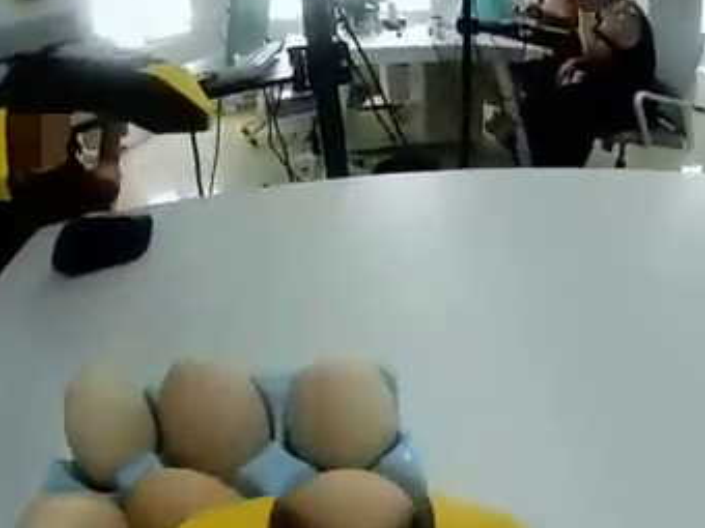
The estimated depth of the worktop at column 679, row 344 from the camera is 0.20 m.
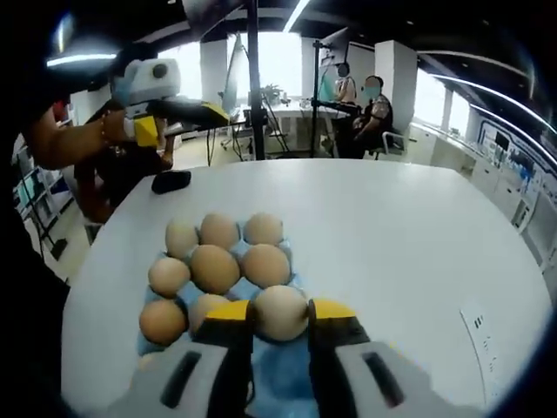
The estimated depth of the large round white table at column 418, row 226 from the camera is 0.25 m.
